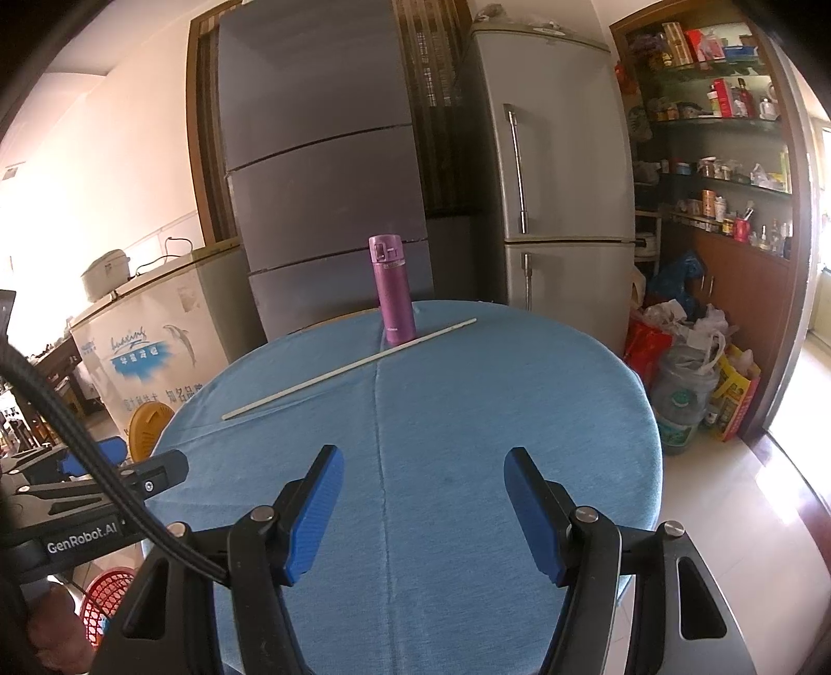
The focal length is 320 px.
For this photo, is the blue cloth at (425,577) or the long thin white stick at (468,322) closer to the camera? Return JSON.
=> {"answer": "blue cloth"}
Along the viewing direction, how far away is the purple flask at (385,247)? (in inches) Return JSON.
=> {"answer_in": 21.5}
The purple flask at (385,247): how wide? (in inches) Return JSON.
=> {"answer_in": 2.4}
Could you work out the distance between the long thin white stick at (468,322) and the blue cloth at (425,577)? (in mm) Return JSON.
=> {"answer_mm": 556}
